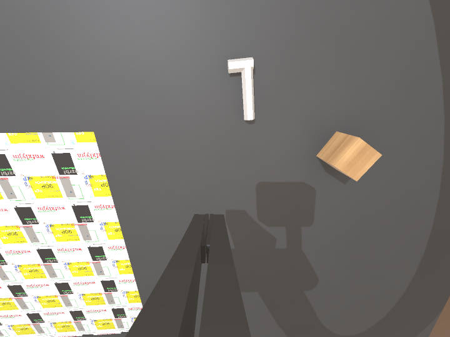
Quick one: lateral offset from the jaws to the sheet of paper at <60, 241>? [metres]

Something like 0.169 metres to the left.

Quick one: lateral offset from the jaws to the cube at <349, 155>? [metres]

Something like 0.111 metres to the right.

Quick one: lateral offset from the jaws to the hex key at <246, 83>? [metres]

Something like 0.028 metres to the right.

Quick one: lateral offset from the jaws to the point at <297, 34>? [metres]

Something like 0.066 metres to the right.

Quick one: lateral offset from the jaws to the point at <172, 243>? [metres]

Something like 0.050 metres to the left.

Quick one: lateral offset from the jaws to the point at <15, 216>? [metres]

Something like 0.202 metres to the left.

